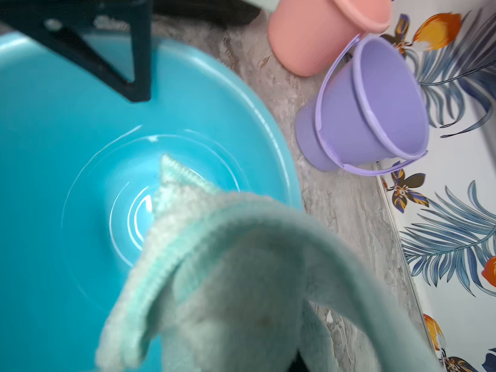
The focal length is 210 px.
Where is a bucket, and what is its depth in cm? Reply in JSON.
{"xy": [364, 123], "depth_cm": 31.8}
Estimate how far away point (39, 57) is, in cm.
12.3
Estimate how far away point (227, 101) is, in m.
0.165
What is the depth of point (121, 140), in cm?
20.7
